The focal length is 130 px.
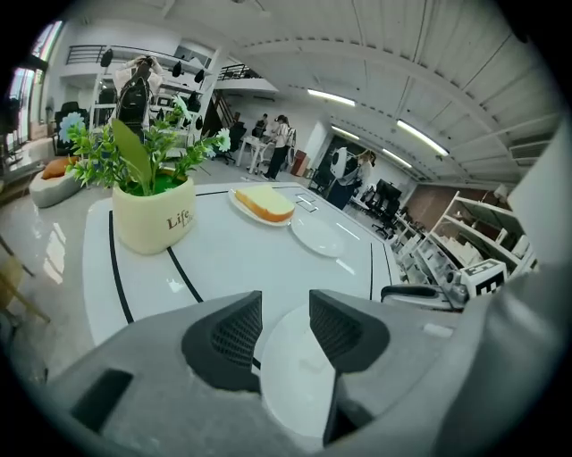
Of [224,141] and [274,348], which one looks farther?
[224,141]

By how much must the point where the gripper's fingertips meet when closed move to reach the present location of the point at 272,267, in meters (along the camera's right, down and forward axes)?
(-0.028, 0.014, 0.094)

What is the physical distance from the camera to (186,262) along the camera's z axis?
14.8cm

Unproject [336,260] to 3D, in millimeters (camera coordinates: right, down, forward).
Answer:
(116, 81, 288)

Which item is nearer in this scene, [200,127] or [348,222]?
[348,222]

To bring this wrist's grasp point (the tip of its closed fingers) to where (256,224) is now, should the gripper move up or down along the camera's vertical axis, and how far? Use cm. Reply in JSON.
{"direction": "up", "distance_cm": 5.3}

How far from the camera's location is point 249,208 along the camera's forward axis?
0.30 meters

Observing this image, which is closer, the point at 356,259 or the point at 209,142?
the point at 209,142

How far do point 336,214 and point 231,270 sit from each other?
0.51 meters

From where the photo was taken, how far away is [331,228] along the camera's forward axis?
39.6 centimetres

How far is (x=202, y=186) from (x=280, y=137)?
316.6cm

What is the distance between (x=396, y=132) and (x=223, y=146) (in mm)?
4833

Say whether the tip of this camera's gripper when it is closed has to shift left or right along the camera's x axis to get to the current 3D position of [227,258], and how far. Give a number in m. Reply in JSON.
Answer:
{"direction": "left", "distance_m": 0.091}

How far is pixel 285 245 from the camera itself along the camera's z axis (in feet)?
0.86

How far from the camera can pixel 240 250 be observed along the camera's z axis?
20.6 cm

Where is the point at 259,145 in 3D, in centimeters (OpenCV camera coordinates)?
(-60.0, -184.5, 287.6)

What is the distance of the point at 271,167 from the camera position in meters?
3.15

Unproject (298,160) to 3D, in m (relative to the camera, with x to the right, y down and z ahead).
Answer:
(0.502, -2.518, 4.969)

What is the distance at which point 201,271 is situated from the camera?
0.490 ft

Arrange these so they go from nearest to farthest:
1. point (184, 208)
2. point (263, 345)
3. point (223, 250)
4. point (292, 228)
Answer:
point (263, 345) → point (184, 208) → point (223, 250) → point (292, 228)

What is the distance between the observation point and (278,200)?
1.097ft

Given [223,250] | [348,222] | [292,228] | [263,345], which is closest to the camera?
[263,345]

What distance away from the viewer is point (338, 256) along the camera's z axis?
0.982 feet

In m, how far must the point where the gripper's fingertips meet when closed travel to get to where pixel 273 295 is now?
0.07

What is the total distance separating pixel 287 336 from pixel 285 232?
0.20 meters

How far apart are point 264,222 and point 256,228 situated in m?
0.02

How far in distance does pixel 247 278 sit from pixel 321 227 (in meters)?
0.27
